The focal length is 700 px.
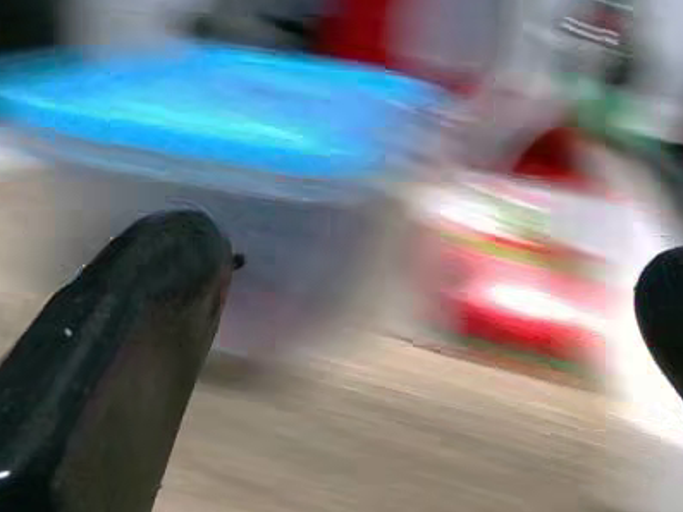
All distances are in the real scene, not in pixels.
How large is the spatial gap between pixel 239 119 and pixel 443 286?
0.303ft

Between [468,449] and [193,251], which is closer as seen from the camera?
[193,251]

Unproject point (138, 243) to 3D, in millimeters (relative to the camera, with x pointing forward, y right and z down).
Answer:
(84, -24, -2)

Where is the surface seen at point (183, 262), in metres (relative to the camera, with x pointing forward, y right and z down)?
(0.087, -0.019, 0.001)

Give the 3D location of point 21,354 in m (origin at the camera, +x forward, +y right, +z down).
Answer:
(0.066, -0.029, 0.009)

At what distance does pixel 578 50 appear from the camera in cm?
55.6

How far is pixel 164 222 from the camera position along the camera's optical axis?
91mm

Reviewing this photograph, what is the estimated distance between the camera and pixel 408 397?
23.5cm

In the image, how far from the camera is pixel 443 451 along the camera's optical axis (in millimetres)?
237

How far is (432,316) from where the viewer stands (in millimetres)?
246

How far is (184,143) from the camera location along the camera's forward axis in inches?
7.56

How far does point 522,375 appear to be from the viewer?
22.7 centimetres

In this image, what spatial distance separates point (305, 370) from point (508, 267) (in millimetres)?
77

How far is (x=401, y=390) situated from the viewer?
23.5 cm

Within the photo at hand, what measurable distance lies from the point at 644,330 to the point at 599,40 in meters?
0.523

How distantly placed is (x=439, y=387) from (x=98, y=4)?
743 millimetres

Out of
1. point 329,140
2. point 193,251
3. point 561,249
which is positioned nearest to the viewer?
point 193,251

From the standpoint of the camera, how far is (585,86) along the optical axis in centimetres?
58.3

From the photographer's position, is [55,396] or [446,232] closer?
[55,396]

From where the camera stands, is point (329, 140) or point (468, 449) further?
point (468, 449)

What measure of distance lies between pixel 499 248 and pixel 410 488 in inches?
3.45

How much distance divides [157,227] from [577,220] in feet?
0.578

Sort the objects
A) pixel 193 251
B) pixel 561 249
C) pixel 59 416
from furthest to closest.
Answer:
pixel 561 249, pixel 193 251, pixel 59 416
